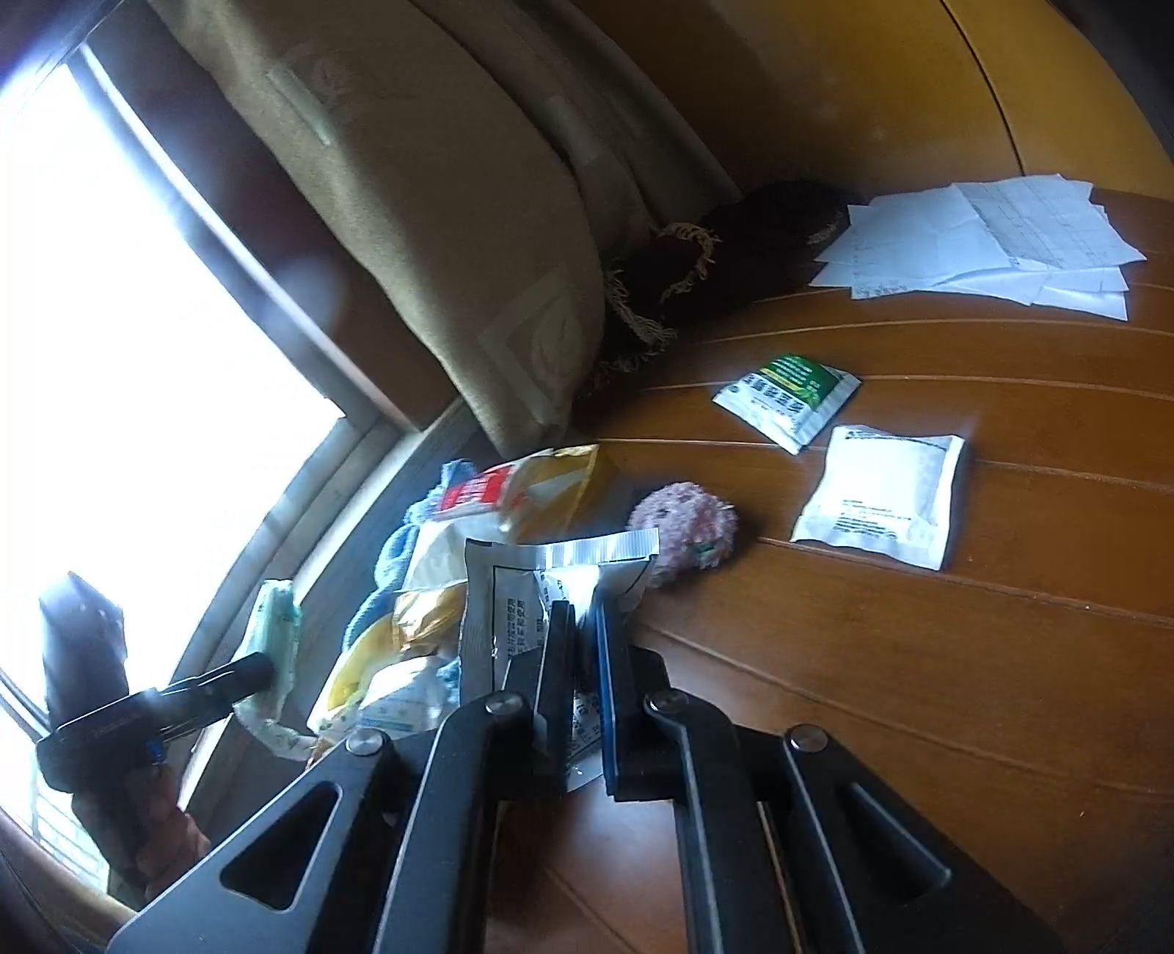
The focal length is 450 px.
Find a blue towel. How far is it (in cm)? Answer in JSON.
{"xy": [393, 561], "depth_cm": 30.7}
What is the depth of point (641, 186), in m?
0.48
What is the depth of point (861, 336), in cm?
25.9
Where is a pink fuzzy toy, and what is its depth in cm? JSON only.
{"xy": [695, 521], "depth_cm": 21.7}
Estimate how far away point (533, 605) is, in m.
0.13
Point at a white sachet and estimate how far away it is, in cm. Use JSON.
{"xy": [882, 494], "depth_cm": 17.3}
